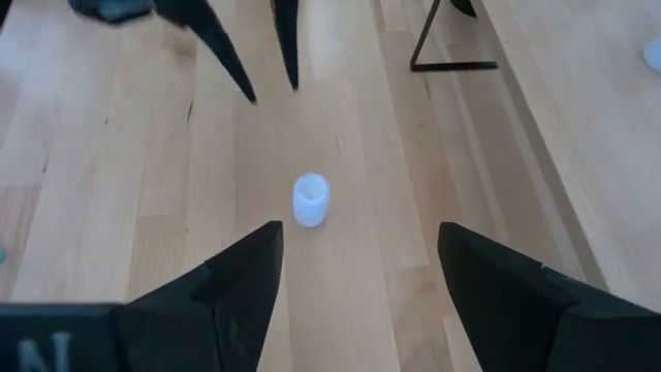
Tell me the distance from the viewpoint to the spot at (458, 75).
44 cm.
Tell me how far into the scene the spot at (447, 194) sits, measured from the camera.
36 cm.
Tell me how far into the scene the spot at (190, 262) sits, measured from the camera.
31 cm.
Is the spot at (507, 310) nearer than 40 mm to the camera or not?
No.
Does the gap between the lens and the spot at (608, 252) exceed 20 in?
No.
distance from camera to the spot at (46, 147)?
35 cm.
